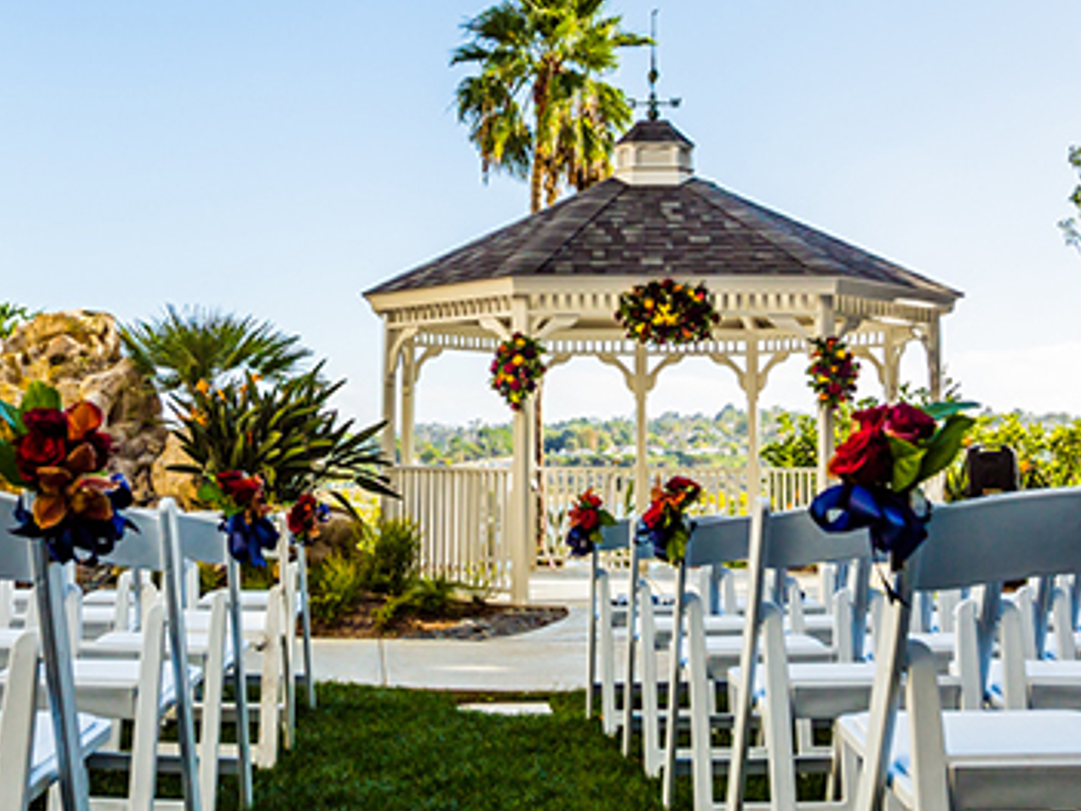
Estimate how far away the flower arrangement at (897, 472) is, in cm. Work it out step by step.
Edge pixels: (971, 403), (895, 571)
Actual span ≈ 29.8 cm
Apparent span = √((971 - 895)² + (571 - 403)²) = 184 px
Focal length ≈ 1460 px
Depth = focal length × actual span / apparent span = 1460 × 29.8 / 184 = 236.5 cm
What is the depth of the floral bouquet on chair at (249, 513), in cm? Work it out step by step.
Edge pixels: (234, 469), (261, 568)
Actual span ≈ 37.3 cm
Apparent span = √((261 - 234)² + (568 - 469)²) = 103 px
Depth = focal length × actual span / apparent span = 1460 × 37.3 / 103 = 528.7 cm
